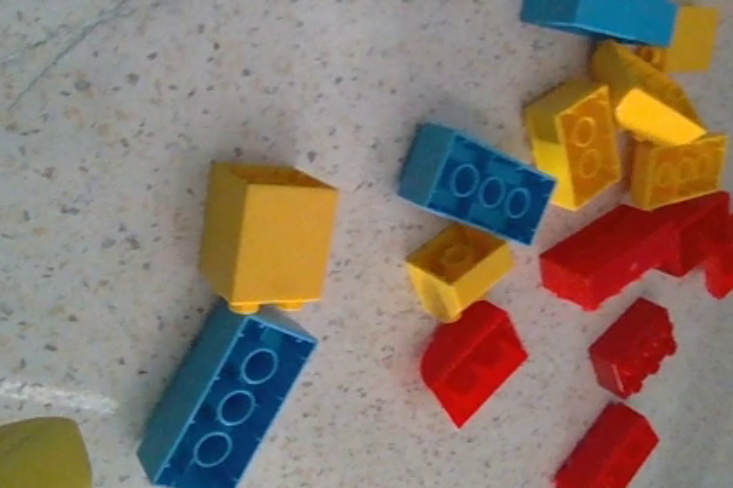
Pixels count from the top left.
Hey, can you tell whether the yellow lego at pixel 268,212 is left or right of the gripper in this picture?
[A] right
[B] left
B
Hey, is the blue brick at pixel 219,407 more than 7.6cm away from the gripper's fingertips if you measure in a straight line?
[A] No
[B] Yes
B
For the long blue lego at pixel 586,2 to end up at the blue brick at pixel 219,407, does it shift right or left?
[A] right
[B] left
B
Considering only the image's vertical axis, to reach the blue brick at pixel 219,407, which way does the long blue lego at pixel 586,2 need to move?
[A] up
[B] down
B
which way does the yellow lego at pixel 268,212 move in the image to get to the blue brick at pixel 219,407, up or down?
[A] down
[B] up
A
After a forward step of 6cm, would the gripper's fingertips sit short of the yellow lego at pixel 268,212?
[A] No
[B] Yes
B
